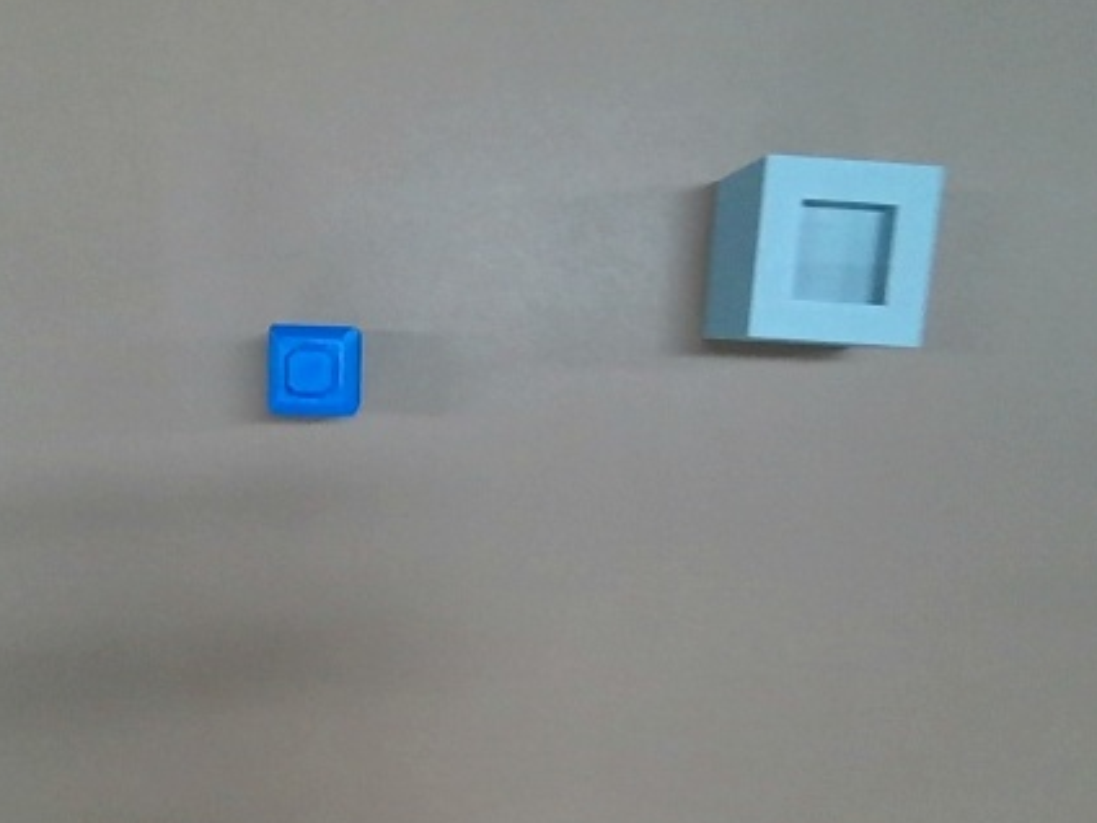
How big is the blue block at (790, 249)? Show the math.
Physical size ≈ 11.4 cm
Endpoints: (712, 244), (932, 259)
Apparent size = sqrt((932 - 712)^2 + (259 - 244)^2) = 221 px
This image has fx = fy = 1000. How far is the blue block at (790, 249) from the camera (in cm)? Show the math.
Depth = focal length * physical size / apparent size = 1000 * 11.4 / 221 = 51.6 cm
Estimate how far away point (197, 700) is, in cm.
61.0
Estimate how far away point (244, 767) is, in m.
0.62
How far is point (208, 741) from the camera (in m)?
0.61
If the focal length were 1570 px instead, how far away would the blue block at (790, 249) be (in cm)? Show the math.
Depth = focal length * physical size / apparent size = 1570 * 11.4 / 221 = 81.0 cm
